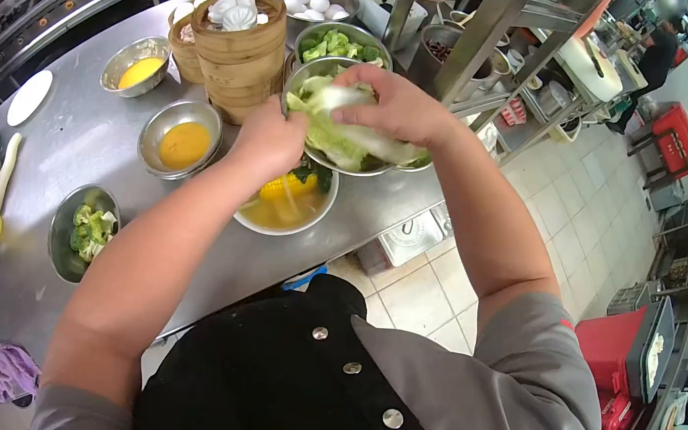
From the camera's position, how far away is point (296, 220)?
0.437m

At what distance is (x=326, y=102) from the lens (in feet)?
1.107

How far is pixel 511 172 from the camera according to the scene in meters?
1.634

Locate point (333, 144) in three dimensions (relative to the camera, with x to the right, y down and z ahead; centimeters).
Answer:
(-1.3, -9.3, 39.2)

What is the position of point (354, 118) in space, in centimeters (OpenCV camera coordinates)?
(1.2, -10.5, 31.9)

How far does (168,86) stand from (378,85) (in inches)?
19.38

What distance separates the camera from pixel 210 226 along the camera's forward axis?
25.7 cm

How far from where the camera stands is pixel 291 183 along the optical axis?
0.445 m

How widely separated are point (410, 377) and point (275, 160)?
22.8 cm

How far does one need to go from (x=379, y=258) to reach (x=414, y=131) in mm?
963

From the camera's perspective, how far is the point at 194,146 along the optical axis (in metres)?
0.497

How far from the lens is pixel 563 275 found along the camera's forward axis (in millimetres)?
1578

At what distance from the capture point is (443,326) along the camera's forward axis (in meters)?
1.267

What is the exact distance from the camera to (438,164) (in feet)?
1.081

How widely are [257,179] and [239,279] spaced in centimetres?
26.0

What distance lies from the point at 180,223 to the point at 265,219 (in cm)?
20.1

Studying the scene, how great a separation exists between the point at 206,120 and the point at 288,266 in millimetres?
296

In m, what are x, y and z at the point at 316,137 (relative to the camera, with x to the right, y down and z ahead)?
(-0.036, -0.102, 0.389)
